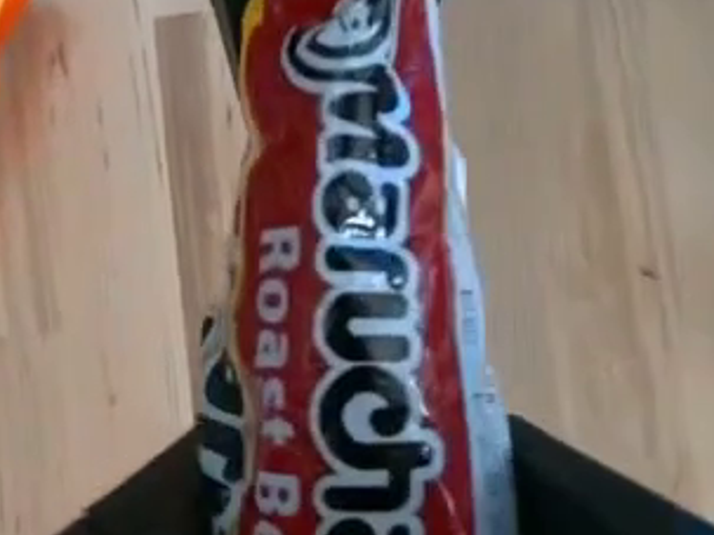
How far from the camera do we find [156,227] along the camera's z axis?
0.281 meters

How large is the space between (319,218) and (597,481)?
0.139ft

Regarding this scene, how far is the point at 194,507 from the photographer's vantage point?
7.5 cm

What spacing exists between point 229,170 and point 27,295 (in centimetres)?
9.1

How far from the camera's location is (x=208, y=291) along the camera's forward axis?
0.915 ft

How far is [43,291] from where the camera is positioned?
11.06 inches

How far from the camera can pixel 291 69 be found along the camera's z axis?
0.260ft

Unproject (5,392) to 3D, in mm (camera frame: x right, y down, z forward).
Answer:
(-135, 47, 279)

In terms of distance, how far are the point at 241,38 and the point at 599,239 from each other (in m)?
0.215

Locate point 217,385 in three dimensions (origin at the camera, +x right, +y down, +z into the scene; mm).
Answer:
(-14, 12, 76)

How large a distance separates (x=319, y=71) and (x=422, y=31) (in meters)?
0.012

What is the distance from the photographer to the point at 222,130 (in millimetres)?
283

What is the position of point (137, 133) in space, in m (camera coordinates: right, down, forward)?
(-0.083, -0.050, 0.284)

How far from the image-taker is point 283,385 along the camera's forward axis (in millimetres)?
71

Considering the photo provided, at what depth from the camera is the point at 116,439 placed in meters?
0.276

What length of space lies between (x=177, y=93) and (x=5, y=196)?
0.077m

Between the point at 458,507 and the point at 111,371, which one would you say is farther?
the point at 111,371

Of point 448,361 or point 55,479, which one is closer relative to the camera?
point 448,361

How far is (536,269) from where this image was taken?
276 mm

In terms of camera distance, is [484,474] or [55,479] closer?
[484,474]
